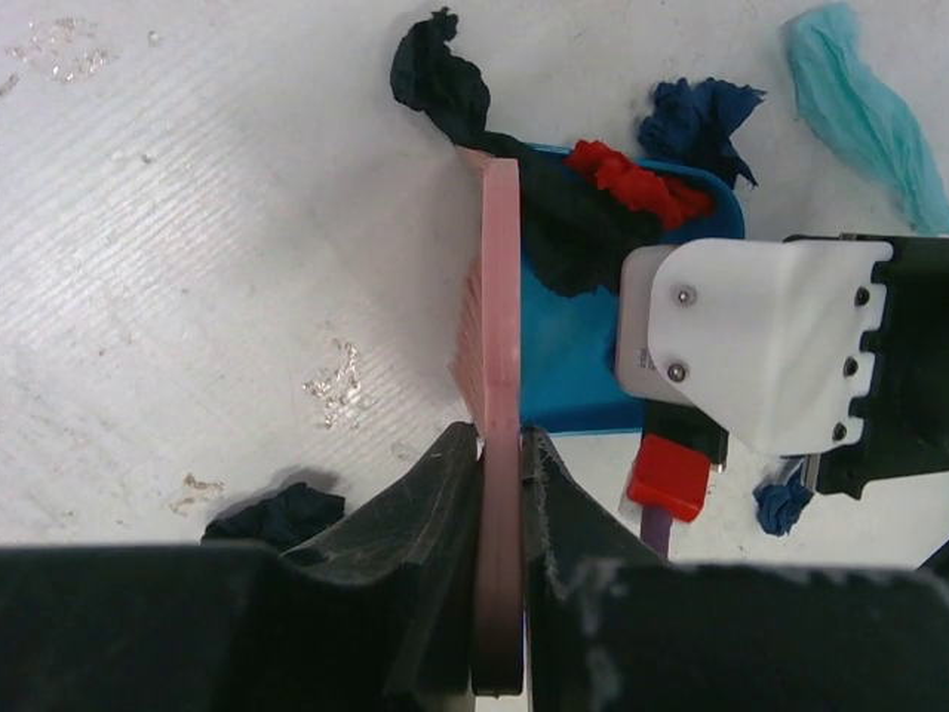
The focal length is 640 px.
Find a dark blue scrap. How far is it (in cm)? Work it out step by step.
Position in the image: (703, 111)
Edges: (695, 166), (715, 79)
Size in pixels = √((715 - 695)² + (166 - 79)²) = 89 px
Physical size ≈ 3.5 cm
Depth = focal length × physical size / size in pixels = 640 × 3.5 / 89 = 25.2 cm
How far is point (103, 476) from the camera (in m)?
0.24
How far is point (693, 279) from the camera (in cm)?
16.2
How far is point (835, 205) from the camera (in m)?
0.32
